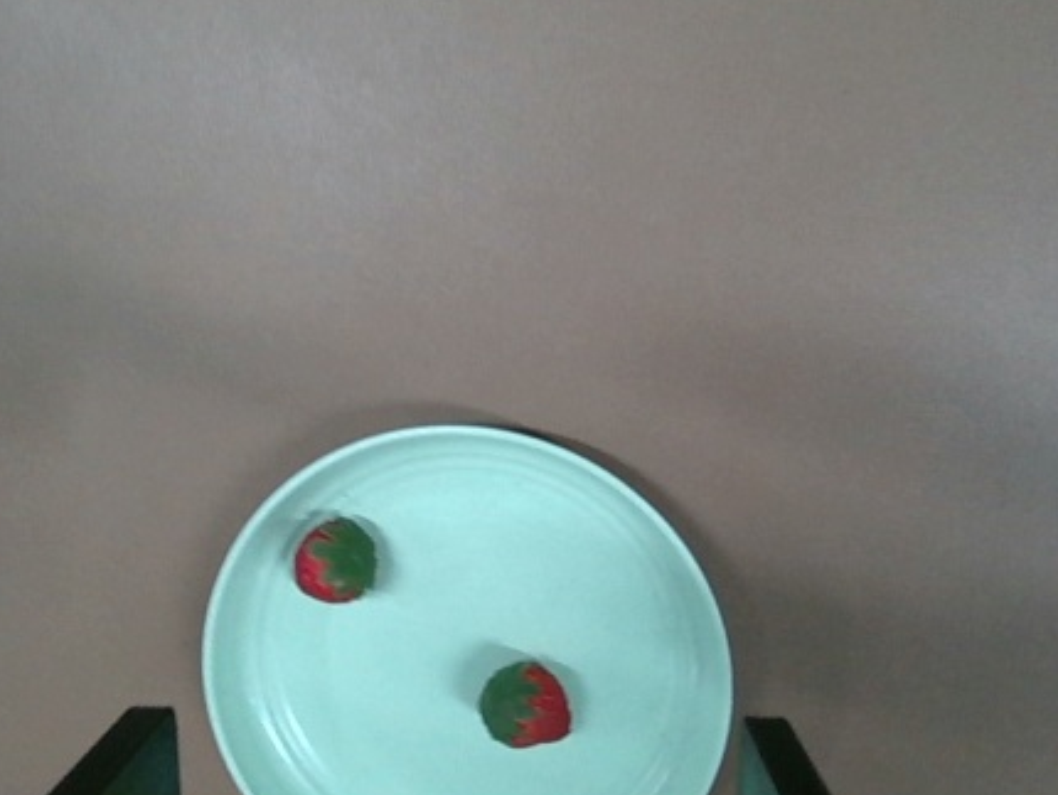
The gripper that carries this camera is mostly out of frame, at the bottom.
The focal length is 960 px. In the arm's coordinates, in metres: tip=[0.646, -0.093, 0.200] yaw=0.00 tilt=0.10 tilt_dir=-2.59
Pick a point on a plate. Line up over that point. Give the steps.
Plate: pixel (313, 791)
Going straight down, the gripper lands at: (536, 504)
Gap right in the image: about -0.091 m
Gap up in the image: about -0.119 m
Image right, in the arm's axes = (cos(yaw), sin(yaw)) = (cos(0.00), sin(0.00)) = (1.000, 0.000)
Image up, in the arm's axes = (-sin(yaw), cos(yaw)) = (0.000, 1.000)
Move = gap right * image right + gap up * image up = -0.091 * (1.000, 0.000) + (-0.119) * (0.000, 1.000) = (-0.091, -0.119) m
New position = tip + move = (0.646, -0.093) + (-0.091, -0.119) = (0.555, -0.212) m
Distance to move = sqrt((-0.091)^2 + (-0.119)^2) = 0.150 m
Already lined up (within 0.02 m)? 0.150 >= 0.02, so no
